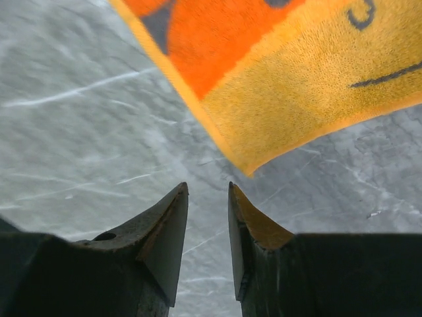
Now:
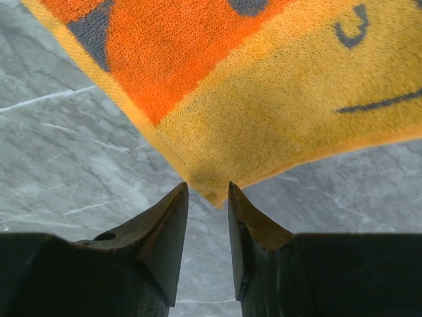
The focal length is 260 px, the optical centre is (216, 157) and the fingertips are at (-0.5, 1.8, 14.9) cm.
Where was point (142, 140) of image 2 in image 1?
[188, 114]
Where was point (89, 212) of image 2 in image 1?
[138, 181]
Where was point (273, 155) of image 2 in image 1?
[298, 127]
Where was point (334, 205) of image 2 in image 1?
[354, 179]
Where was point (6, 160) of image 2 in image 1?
[78, 132]
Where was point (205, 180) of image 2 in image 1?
[239, 150]
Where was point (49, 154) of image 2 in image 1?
[112, 127]
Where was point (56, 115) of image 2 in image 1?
[122, 93]
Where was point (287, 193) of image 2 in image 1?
[310, 166]
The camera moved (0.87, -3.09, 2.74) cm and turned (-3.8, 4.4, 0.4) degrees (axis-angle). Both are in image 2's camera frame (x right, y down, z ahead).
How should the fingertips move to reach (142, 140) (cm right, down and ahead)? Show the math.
In image 1: (188, 114)
Lens distortion: small
With the camera's turn undone = (188, 114) rotated by (3.8, -4.4, -0.4) degrees = (167, 96)
Parallax in y = 96 - 140 = -44 px
Pixels from centre = 96 - 157 = -61 px
Depth = (focal length * move down - pixels from centre * move ahead) / parallax = (260 * (-3.09) - (-61) * 2.74) / (-44) = (-803.4 - (-167.14)) / (-44) = -636.26 / (-44) = 14.5 cm
Right of the camera = (x - centre x) * depth / focal length = (142 - 216) * 14.5 / 260 = -4.1 cm
Down from the camera = (y - centre y) * depth / focal length = (140 - 157) * 14.5 / 260 = -0.9 cm
From the fingertips = (right, down, depth) - fingertips = (-4.1, -0.9, 14.5) - (-0.5, 1.8, 14.9) = (-3.6, -2.7, -0.4) cm
Would the fingertips close on that exact spot? no
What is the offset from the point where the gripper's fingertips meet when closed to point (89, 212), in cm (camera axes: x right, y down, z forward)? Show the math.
In image 1: (138, 181)
Lens distortion: small
With the camera's turn undone = (138, 181) rotated by (3.8, -4.4, -0.4) degrees = (116, 165)
Parallax in y = 165 - 212 = -47 px
Pixels from centre = 165 - 157 = 8 px
Depth = (focal length * move down - pixels from centre * move ahead) / parallax = (260 * (-3.09) - 8 * 2.74) / (-47) = (-803.4 - 21.92) / (-47) = -825.32 / (-47) = 17.6 cm
Right of the camera = (x - centre x) * depth / focal length = (89 - 216) * 17.6 / 260 = -8.6 cm
Down from the camera = (y - centre y) * depth / focal length = (212 - 157) * 17.6 / 260 = 3.7 cm
From the fingertips = (right, down, depth) - fingertips = (-8.6, 3.7, 17.6) - (-0.5, 1.8, 14.9) = (-8.1, 1.9, 2.7) cm
Would the fingertips close on that exact spot? no
